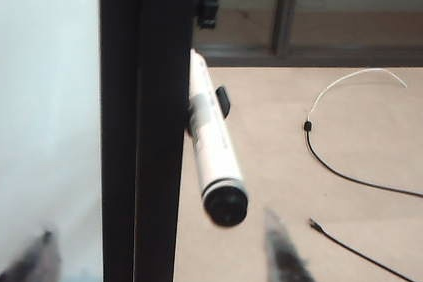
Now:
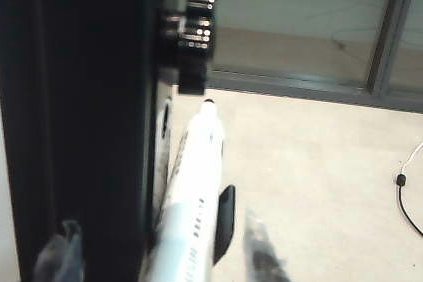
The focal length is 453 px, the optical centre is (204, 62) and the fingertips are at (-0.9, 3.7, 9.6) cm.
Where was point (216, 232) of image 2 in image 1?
[221, 107]
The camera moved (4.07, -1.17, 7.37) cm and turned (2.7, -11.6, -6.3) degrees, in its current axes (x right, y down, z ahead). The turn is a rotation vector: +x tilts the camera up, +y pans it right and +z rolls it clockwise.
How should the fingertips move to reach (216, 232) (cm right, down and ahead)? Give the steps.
Match in image 1: (221, 107)
Lens distortion: small
Without the rotation = (221, 107) rotated by (-2.7, 11.6, 6.3) degrees = (309, 137)
Disparity in y = 137 - 232 = -95 px
Pixels from centre = 137 - 62 = 75 px
Depth = (focal length * move down - pixels from centre * move ahead) / disparity = (453 * (-1.17) - 75 * 7.37) / (-95) = (-530.01 - 552.75) / (-95) = -1082.76 / (-95) = 11.4 cm
Right of the camera = (x - centre x) * depth / focal length = (216 - 204) * 11.4 / 453 = 0.3 cm
Down from the camera = (y - centre y) * depth / focal length = (232 - 62) * 11.4 / 453 = 4.3 cm
From the fingertips = (right, down, depth) - fingertips = (0.3, 4.3, 11.4) - (-0.9, 3.7, 9.6) = (1.2, 0.6, 1.8) cm
Between the fingers? maybe
